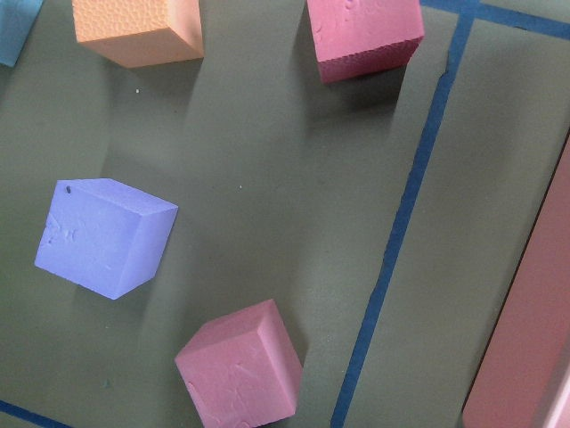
point column 111, row 277 z-depth (centimeters) = 26.2
closest between point column 321, row 30 and point column 296, row 112 = point column 321, row 30
depth of point column 11, row 103 (centimeters) = 32.3
distance from point column 424, row 242 to point column 11, row 103 (centimeters) = 33.3
estimated 3D distance, point column 331, row 194 to point column 296, row 112 (centimeters) = 6.4
point-to-point distance point column 386, row 139–point column 111, row 277 (centimeters) = 20.4
measured depth of point column 331, row 194 (centimeters) = 29.6
